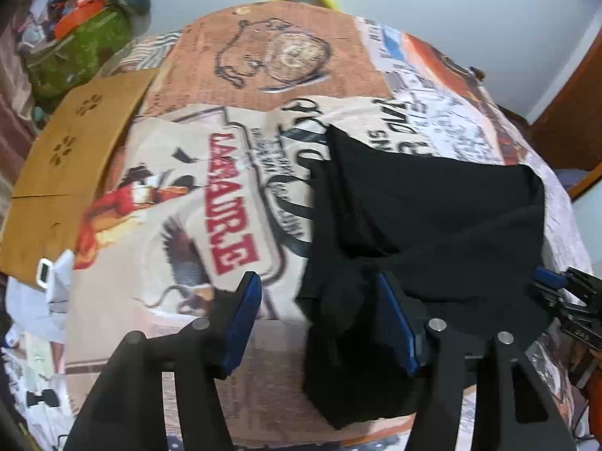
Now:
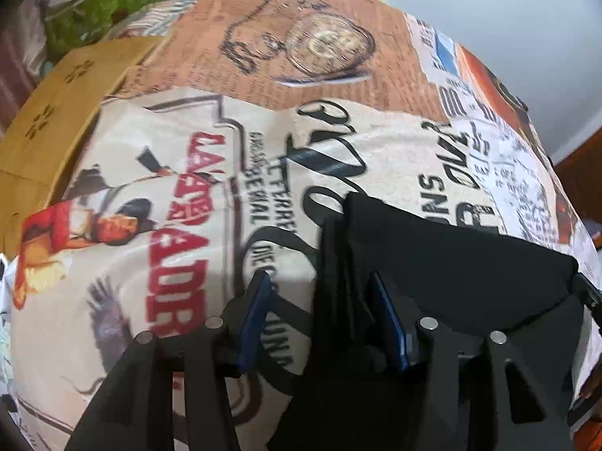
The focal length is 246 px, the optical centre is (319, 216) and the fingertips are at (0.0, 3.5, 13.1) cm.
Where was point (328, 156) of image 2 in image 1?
[307, 130]
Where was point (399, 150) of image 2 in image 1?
[355, 119]
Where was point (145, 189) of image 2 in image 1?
[187, 169]
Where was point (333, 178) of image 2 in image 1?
[313, 143]
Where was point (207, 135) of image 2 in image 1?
[220, 134]
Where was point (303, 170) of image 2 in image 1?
[293, 141]
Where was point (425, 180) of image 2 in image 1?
[373, 133]
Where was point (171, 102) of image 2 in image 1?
[187, 115]
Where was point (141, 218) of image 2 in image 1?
[189, 186]
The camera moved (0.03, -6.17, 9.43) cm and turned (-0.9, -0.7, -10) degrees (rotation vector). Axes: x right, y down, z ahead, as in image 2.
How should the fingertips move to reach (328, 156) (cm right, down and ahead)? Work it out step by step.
In image 1: (307, 130)
Lens distortion: too large to triangulate
Estimated depth ≈ 18.8 cm
Right of the camera ≈ 0.7 cm
Down from the camera ≈ -4.8 cm
Offset = (right, down, depth) - fingertips = (0.7, -4.8, 18.8) - (0.0, 3.5, 13.1) = (0.7, -8.3, 5.7) cm
Between the fingers? no
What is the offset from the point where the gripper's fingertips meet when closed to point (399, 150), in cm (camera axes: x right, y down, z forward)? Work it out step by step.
In image 1: (355, 119)
Lens distortion: too large to triangulate
Estimated depth ≈ 19.4 cm
Right of the camera ≈ 6.8 cm
Down from the camera ≈ -5.6 cm
Offset = (right, down, depth) - fingertips = (6.8, -5.6, 19.4) - (0.0, 3.5, 13.1) = (6.8, -9.1, 6.3) cm
Between the fingers? no
